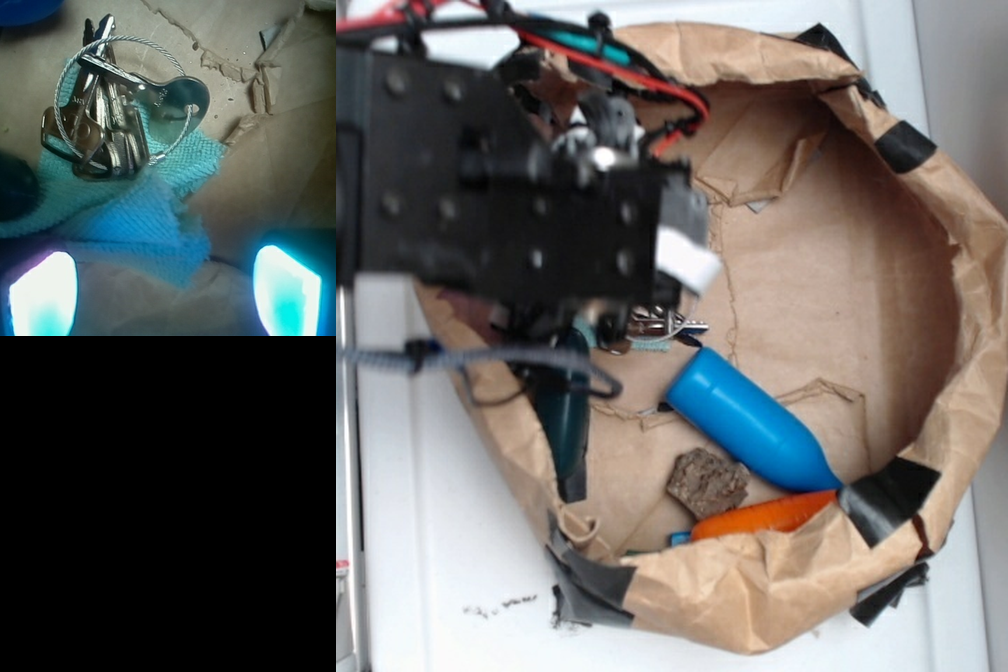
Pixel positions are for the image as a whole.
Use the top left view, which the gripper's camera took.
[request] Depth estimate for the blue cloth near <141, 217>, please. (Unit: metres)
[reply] Estimated at 0.072 m.
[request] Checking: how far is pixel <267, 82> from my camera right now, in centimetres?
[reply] Maybe 10.6 cm.
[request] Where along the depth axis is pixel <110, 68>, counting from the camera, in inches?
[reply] 3.1 in from the camera.
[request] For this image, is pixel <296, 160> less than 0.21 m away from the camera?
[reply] yes
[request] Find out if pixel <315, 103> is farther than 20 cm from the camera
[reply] no
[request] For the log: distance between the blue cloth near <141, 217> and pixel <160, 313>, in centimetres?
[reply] I'd say 6.5 cm.
